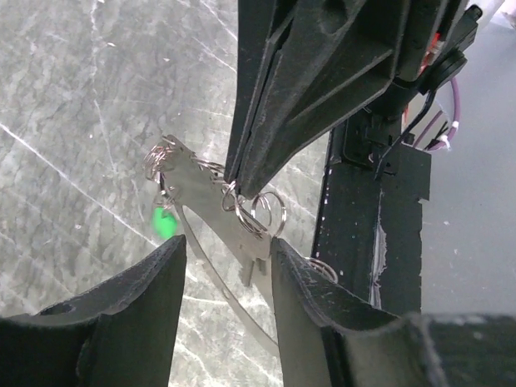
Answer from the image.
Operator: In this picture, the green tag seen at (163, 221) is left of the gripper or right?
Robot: Left
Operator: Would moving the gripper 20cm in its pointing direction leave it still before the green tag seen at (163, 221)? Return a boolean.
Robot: False
